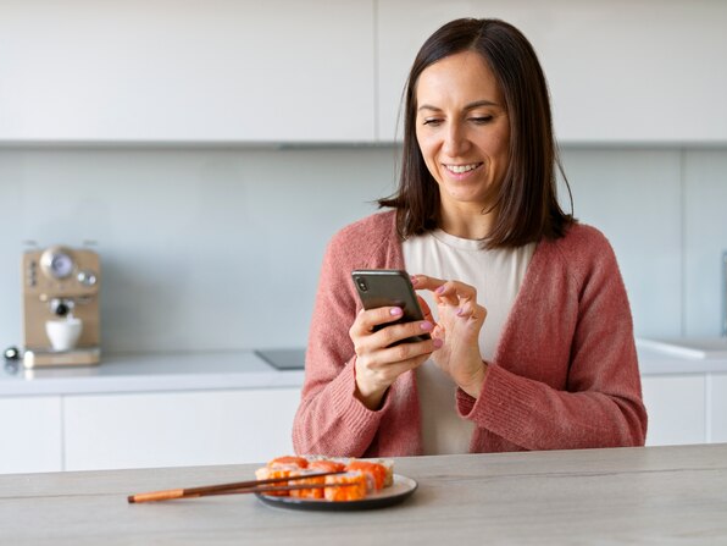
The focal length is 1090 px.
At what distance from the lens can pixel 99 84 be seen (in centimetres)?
269

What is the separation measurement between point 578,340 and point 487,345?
0.48 feet

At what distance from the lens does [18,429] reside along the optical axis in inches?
98.9

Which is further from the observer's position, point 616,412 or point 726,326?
point 726,326

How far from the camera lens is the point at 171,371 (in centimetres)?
264

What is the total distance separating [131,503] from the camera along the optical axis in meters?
1.19

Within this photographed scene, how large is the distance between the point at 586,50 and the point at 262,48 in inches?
33.7

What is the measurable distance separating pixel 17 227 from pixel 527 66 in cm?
183

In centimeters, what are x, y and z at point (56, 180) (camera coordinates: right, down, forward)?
(-85, -26, 302)

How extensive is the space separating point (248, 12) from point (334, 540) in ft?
6.37

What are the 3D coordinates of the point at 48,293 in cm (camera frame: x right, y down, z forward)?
(-80, 5, 279)

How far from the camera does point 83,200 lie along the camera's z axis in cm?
303

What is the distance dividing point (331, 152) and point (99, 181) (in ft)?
2.16

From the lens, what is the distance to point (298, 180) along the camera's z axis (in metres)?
3.14

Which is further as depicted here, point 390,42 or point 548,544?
point 390,42

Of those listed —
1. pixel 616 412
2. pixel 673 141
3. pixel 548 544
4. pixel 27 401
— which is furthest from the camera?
pixel 673 141

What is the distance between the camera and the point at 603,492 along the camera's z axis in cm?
125

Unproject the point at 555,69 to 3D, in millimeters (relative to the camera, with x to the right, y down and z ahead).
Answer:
(506, -537, 2883)

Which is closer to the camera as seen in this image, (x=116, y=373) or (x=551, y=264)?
(x=551, y=264)

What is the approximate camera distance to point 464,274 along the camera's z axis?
1695mm

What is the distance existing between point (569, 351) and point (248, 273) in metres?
1.58

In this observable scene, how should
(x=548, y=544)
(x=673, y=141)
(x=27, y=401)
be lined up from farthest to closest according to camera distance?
(x=673, y=141), (x=27, y=401), (x=548, y=544)

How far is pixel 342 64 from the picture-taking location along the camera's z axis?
279 centimetres
